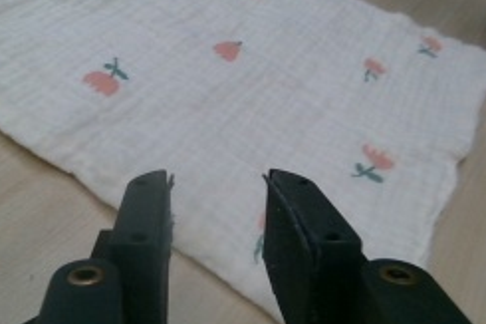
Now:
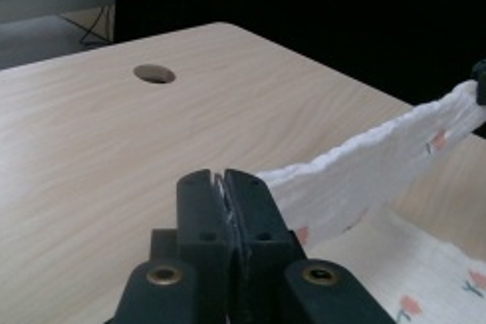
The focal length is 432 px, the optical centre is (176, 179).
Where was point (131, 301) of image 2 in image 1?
on the gripper
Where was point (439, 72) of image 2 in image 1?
out of view
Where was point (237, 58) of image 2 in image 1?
out of view
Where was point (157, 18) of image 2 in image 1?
out of view
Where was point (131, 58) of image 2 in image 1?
out of view
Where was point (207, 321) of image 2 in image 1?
on the gripper
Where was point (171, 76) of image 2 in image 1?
out of view
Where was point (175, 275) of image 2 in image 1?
on the gripper
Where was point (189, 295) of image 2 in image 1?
on the gripper
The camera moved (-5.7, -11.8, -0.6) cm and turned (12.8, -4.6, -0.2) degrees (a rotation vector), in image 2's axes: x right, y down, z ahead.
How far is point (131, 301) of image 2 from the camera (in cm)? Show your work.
Same point in image 1: it moves with the camera, so can't triangulate
Depth ≈ 6.4 cm
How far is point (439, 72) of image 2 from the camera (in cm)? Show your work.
Same point in image 1: out of view, so can't triangulate
Depth ≈ 81.3 cm
